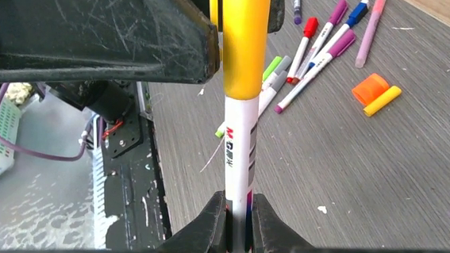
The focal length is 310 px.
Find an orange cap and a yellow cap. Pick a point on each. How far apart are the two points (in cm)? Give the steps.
Orange cap: pixel (367, 91), depth ≈ 34.6 cm
Yellow cap: pixel (394, 91), depth ≈ 33.3 cm
Offset in the image plane ≈ 2.3 cm
Depth offset = 34.6 - 33.3 = 1.3 cm
Straight-line distance = √(offset in the image plane² + depth offset²) = √(2.3² + 1.3²) = 2.6 cm
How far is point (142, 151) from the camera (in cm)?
50.6
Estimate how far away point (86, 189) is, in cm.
53.3
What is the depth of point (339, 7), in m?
0.420
